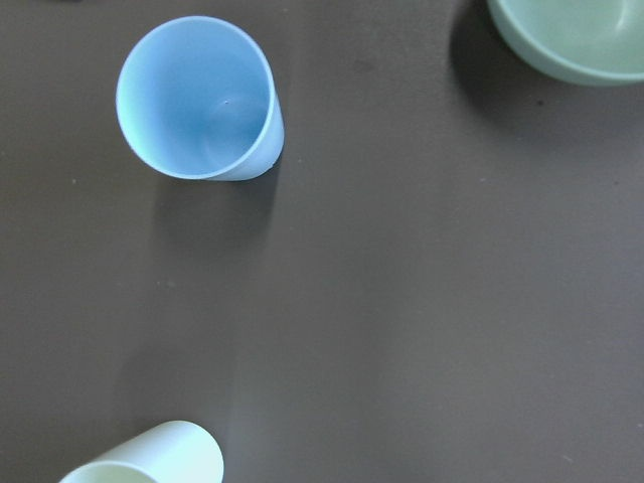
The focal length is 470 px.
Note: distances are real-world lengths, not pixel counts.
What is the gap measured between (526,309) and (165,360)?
0.22m

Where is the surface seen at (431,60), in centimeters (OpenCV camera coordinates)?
(6.4, -10.7, 27.7)

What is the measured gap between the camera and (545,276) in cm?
26.9

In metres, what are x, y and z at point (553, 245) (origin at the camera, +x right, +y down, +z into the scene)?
(0.133, 0.003, 0.269)

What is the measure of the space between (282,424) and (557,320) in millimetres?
174

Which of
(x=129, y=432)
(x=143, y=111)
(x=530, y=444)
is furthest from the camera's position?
(x=129, y=432)

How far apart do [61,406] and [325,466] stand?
173 millimetres

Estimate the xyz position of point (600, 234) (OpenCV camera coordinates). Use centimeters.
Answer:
(15.9, -0.3, 26.7)

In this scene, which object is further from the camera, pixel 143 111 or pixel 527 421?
pixel 527 421

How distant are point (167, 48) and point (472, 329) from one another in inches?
8.78

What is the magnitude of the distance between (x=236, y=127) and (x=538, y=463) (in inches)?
10.54

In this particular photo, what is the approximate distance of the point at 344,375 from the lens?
280mm

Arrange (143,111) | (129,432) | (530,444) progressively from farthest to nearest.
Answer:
(129,432)
(530,444)
(143,111)

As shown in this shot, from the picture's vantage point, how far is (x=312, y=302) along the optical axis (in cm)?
28.2

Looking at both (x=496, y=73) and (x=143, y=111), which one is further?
(x=496, y=73)

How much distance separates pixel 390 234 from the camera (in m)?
0.28

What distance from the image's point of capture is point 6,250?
0.30 metres

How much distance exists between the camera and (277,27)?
0.29 m

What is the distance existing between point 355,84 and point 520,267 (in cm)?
14.6

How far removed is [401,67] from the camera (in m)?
0.28

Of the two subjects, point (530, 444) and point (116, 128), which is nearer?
point (530, 444)

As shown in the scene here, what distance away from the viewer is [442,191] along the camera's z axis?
276 mm

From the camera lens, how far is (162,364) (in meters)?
0.29
